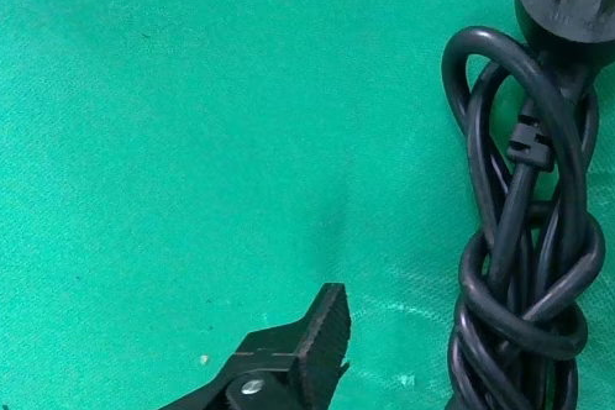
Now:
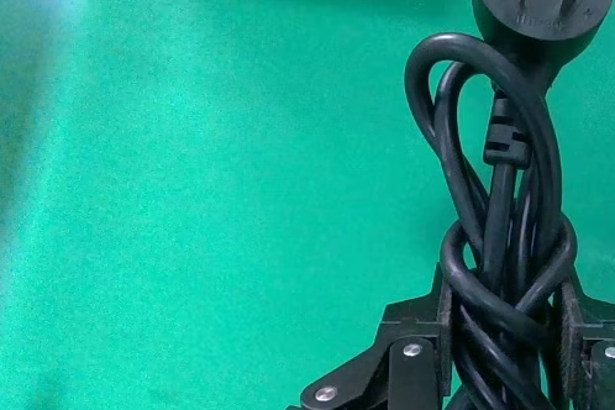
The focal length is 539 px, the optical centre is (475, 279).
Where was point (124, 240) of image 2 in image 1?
out of view
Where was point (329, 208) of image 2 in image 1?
[158, 160]
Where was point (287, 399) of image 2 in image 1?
[153, 396]
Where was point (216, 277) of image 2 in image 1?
[49, 261]
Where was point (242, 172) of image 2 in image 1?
[51, 127]
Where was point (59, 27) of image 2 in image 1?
out of view
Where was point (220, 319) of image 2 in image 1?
[63, 311]
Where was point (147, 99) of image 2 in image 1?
out of view
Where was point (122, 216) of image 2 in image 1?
out of view
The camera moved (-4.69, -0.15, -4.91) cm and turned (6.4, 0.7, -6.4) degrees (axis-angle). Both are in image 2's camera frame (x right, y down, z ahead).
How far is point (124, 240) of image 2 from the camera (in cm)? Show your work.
Match in image 1: out of view, so can't triangulate
Depth ≈ 27.3 cm
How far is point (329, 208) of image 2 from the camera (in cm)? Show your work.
Match in image 1: (158, 160)
Lens distortion: small
With the camera's turn undone = (158, 160) rotated by (-6.4, -0.7, 6.4) degrees = (168, 187)
Parallax in x = 168 − 329 = -161 px
Pixels from centre = 168 − 475 = -307 px
Depth = (focal length × move right − pixels from centre × move ahead) / parallax = (539 × (-4.69) − (-307) × (-4.91)) / (-161) = (-2527.91 − 1507.37) / (-161) = -4035.28 / (-161) = 25.1 cm
